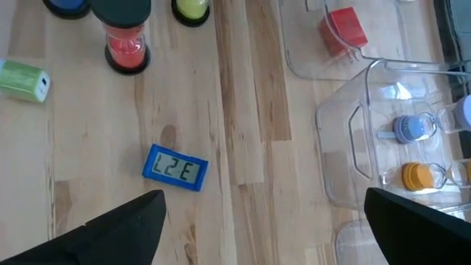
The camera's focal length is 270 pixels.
Compared with the left side of the image, does the right side show less or more of the red block near [343, 26]?
Answer:
more
Suppose the picture is drawn on a screen starting at its bottom row. Which shows up first, the green plug or the red block near [343, 26]?
Answer:
the green plug
Would a stick that only spans the distance from the camera to the green plug be long enough to touch the red block near [343, 26] from the camera?
Answer:
no
Which side of the red block near [343, 26], left or right, should a spoon go if it must sit between the red block near [343, 26] and the green plug in the picture?
Answer:
left
If the green plug were picked up and set down right beside the red block near [343, 26], would it have moved mostly toward the camera or away from the camera?
Answer:
away from the camera
